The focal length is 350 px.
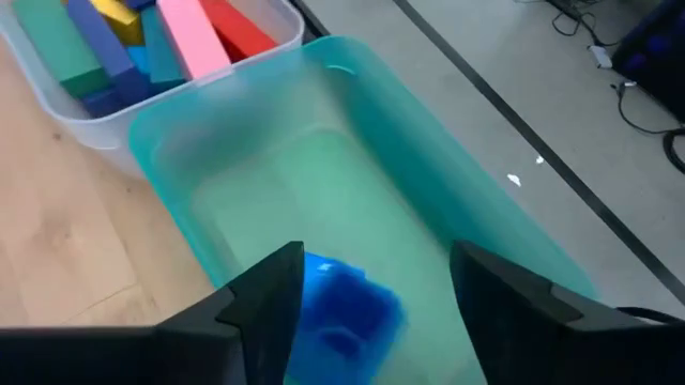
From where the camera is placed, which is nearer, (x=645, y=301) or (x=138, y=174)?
(x=138, y=174)

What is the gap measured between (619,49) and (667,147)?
55.1 cm

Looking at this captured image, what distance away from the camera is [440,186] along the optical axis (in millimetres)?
192

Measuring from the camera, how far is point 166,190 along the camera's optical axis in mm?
165

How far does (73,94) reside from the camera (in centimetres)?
19.4

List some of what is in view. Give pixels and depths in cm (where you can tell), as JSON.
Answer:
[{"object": "teal bin", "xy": [353, 160], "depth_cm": 22.8}, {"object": "blue block", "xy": [348, 311]}]

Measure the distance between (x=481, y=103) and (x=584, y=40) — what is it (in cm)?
85.6

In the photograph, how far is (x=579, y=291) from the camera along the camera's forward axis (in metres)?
0.147

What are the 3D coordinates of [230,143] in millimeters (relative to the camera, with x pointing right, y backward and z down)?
(-65, -198, -29)

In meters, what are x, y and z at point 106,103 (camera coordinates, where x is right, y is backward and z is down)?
(-0.143, -0.206, -0.054)

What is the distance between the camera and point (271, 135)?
217mm

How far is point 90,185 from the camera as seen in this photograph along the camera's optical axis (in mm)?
193

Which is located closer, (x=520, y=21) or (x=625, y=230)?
(x=625, y=230)

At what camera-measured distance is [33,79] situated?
146 millimetres

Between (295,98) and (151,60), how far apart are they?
8.5cm

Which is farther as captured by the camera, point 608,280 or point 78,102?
point 608,280

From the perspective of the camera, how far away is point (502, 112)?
1443 mm

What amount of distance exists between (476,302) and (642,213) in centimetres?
166.0
